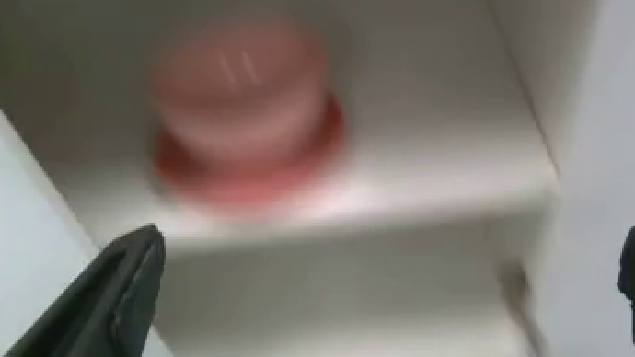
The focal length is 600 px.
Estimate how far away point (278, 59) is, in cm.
50.2
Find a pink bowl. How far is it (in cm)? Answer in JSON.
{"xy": [236, 83], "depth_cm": 51.3}
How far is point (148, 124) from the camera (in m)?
0.542
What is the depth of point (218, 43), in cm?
50.7
